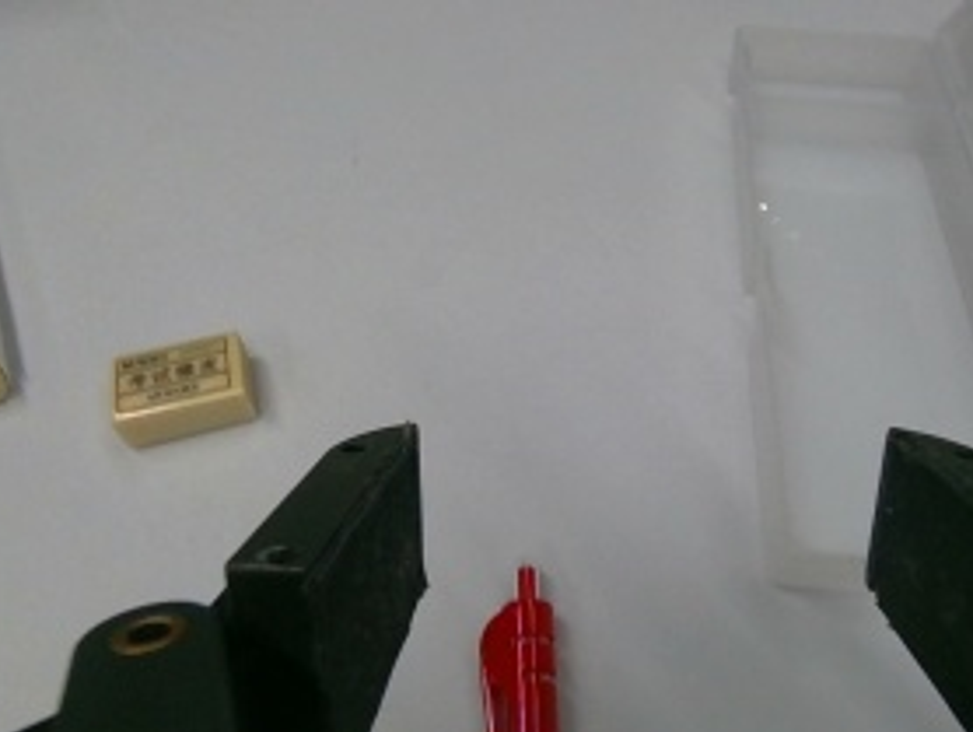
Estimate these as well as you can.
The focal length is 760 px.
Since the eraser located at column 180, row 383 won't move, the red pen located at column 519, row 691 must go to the left in the image to meet it.
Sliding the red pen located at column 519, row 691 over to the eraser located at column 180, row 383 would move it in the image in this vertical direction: up.
